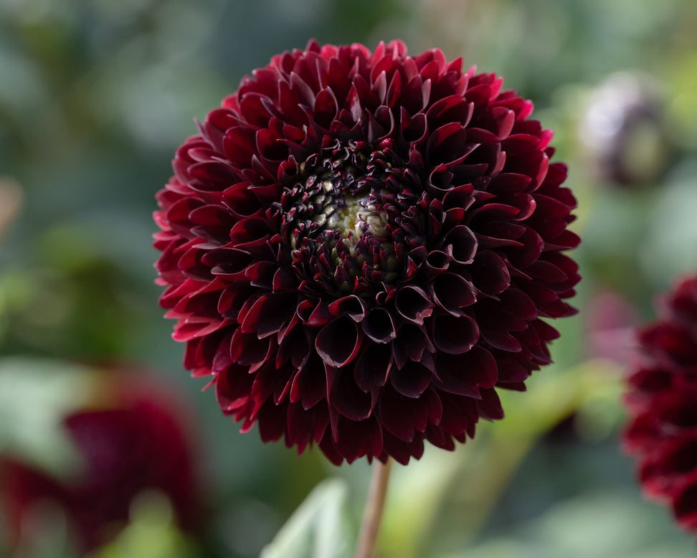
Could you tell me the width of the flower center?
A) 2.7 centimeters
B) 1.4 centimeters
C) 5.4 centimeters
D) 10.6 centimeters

A

